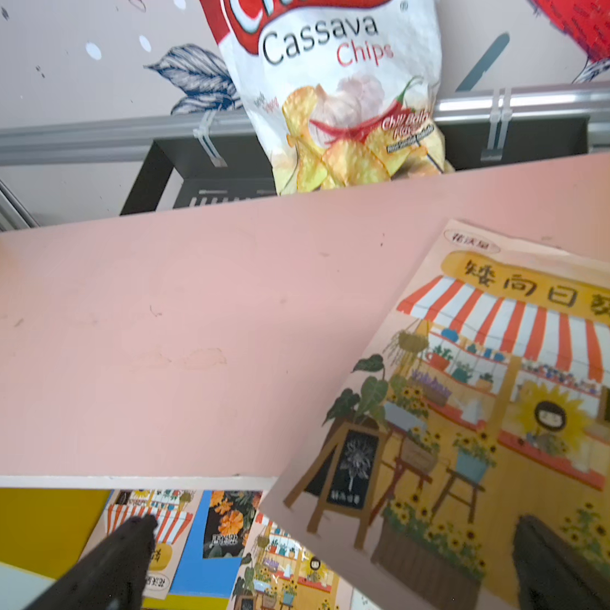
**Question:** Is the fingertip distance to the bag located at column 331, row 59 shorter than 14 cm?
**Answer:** no

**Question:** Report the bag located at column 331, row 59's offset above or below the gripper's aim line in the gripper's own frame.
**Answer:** 12.5 cm up

